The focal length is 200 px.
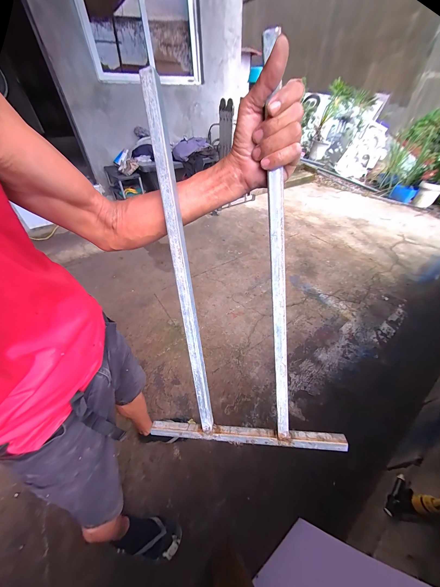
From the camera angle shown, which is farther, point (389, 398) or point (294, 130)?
point (389, 398)

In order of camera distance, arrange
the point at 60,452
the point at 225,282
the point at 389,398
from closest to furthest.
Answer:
1. the point at 60,452
2. the point at 389,398
3. the point at 225,282

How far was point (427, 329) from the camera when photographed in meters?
1.45

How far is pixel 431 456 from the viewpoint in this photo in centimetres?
71.3

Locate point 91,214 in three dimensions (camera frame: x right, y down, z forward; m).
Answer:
(-0.192, -0.119, 0.302)

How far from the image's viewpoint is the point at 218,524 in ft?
2.64

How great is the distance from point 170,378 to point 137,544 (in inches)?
25.35

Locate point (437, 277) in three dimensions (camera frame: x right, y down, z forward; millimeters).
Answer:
(2004, -144, 1862)

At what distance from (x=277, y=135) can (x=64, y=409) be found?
1.796 feet

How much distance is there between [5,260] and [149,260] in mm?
2192

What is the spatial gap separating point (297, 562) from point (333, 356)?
964 millimetres

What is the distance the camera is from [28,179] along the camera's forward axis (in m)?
0.22

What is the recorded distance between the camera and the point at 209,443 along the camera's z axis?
1.03 meters

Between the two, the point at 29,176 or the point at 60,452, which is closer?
the point at 29,176

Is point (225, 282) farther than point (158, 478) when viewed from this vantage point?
Yes

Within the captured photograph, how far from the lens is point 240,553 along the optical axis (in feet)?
2.41

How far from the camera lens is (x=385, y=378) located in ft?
3.94

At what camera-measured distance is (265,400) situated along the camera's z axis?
116.3 centimetres

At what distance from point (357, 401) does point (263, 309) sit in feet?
2.69

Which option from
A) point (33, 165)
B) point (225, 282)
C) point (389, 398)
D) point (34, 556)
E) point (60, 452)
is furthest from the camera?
point (225, 282)

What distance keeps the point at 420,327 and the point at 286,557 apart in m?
1.59

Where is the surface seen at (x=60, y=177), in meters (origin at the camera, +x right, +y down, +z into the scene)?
(-0.189, -0.137, 0.240)

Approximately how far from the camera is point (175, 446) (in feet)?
3.27
